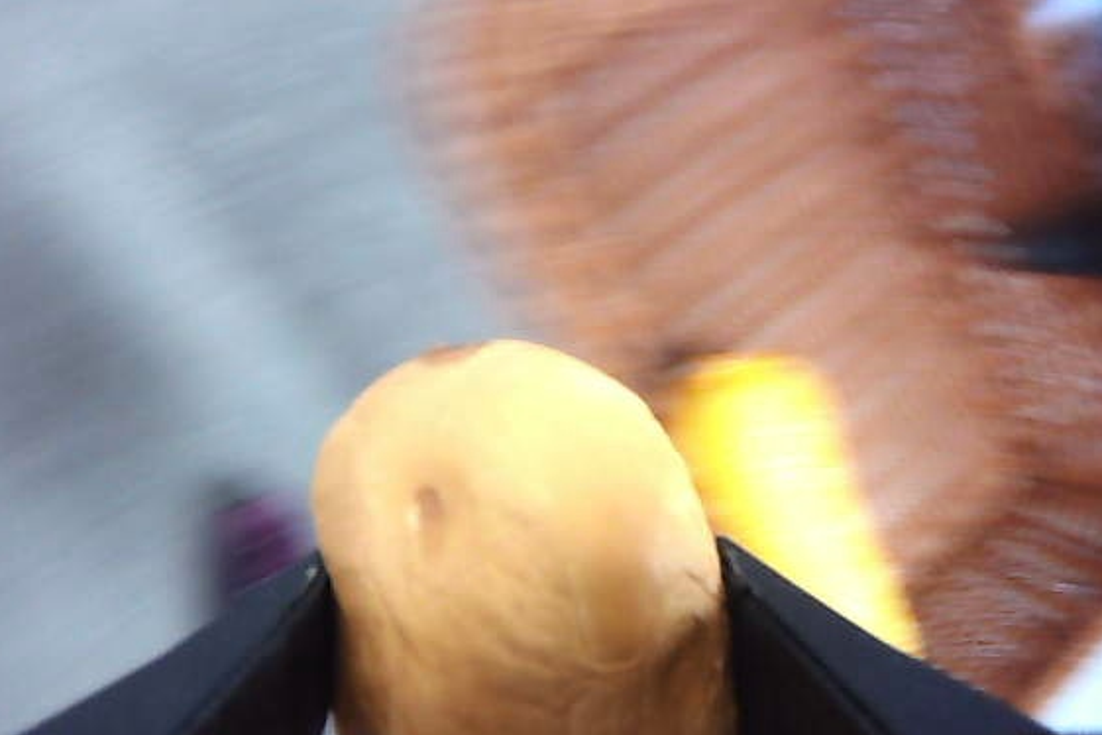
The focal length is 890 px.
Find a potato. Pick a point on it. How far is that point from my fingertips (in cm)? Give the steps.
Where the fingertips would meet: at (527, 570), depth ≈ 13.3 cm
Potato: at (537, 708), depth ≈ 9.6 cm
Forward = object depth - fingertip depth = 9.6 - 13.3 = -3.7 cm
Right of the fingertips ≈ 0.1 cm
Down from the fingertips ≈ 0.7 cm
Straight-line distance = √(forward² + right² + down²) = √((-3.7)² + 0.1² + 0.7²) = 3.8 cm
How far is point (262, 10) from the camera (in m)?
0.47
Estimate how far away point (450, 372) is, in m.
0.11
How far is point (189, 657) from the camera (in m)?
0.09
